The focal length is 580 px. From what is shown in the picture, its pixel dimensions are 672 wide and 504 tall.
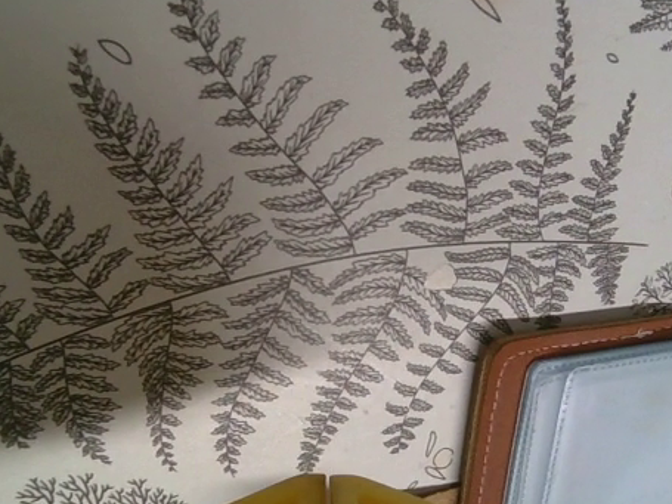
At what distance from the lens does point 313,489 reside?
0.080 metres

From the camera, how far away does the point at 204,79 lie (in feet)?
0.310

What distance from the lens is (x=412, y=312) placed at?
0.122m

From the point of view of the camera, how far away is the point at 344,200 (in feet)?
0.359

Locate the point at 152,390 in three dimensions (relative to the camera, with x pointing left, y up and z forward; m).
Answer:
(0.034, -0.026, 0.106)

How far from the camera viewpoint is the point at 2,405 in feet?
0.316

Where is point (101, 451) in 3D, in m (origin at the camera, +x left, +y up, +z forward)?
(0.045, -0.038, 0.105)

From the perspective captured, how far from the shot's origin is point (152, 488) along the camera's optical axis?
0.111m

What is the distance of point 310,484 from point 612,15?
0.107m

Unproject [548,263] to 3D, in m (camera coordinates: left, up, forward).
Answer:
(-0.048, -0.003, 0.132)

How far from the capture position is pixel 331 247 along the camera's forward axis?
0.364 ft

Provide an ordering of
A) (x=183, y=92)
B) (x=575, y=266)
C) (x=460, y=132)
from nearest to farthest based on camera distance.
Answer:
1. (x=183, y=92)
2. (x=460, y=132)
3. (x=575, y=266)

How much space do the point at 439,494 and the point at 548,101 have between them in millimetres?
94

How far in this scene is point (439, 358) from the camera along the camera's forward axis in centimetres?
12.9

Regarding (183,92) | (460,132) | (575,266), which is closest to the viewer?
(183,92)

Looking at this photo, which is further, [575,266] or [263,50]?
[575,266]

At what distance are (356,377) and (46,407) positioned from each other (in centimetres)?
6.1

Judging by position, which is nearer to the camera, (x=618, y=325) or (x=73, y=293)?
(x=73, y=293)

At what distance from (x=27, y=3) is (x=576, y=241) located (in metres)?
0.116

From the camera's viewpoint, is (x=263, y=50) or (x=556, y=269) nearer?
(x=263, y=50)

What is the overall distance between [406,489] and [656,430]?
6.8 centimetres

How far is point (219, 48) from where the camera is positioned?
94 mm
